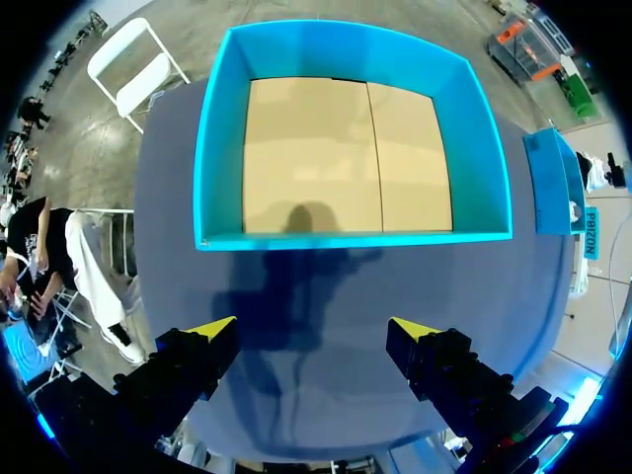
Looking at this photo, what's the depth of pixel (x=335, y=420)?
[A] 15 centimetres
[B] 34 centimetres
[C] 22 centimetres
B
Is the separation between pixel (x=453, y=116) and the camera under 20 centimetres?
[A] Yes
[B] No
B
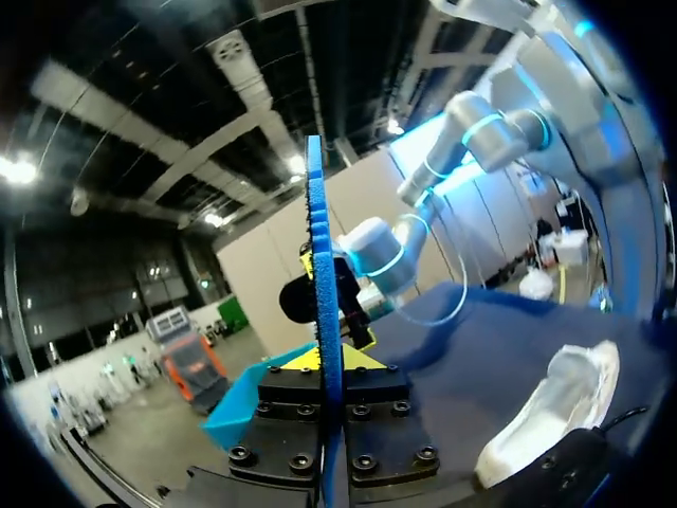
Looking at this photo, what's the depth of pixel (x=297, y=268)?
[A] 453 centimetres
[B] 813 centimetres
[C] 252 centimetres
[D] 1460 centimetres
C
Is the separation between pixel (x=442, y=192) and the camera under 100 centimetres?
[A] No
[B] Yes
A
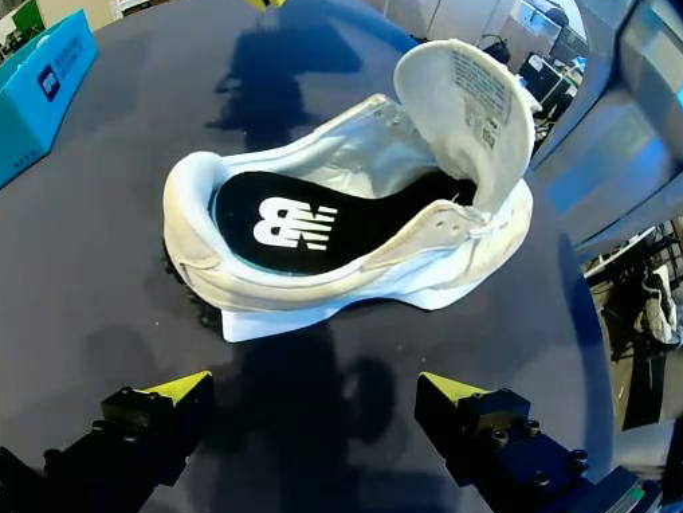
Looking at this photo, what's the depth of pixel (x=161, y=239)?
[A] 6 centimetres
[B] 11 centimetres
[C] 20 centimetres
C
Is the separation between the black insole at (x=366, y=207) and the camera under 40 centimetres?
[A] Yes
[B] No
A
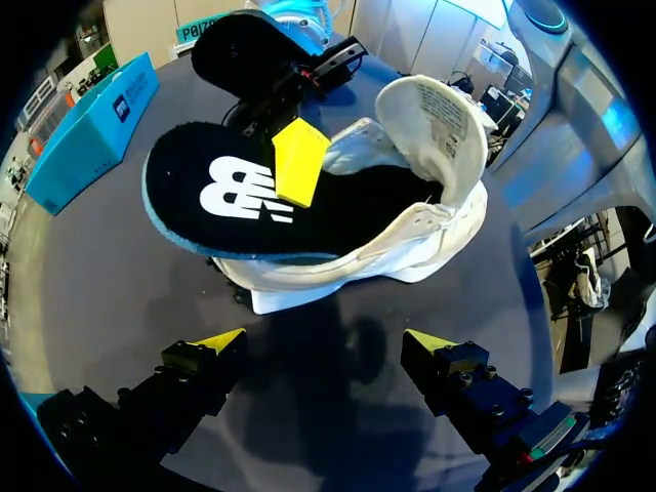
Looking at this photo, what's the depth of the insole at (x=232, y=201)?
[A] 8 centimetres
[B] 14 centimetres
A
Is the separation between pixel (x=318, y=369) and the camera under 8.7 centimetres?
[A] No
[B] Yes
A
